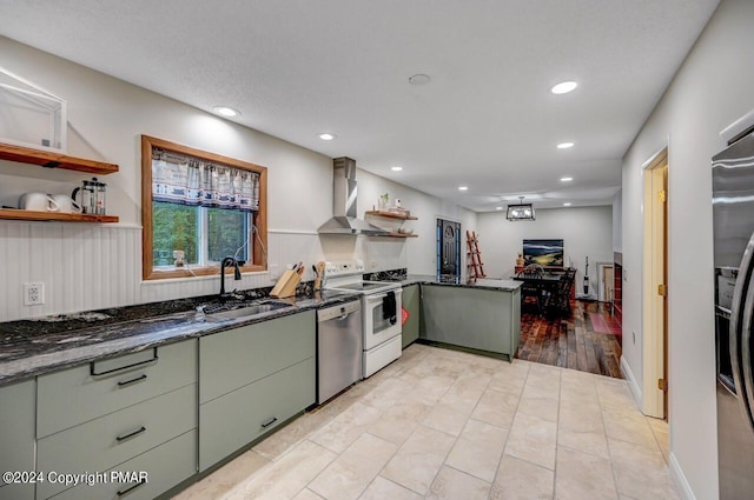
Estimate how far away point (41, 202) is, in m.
1.707
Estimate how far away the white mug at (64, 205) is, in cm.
180.8
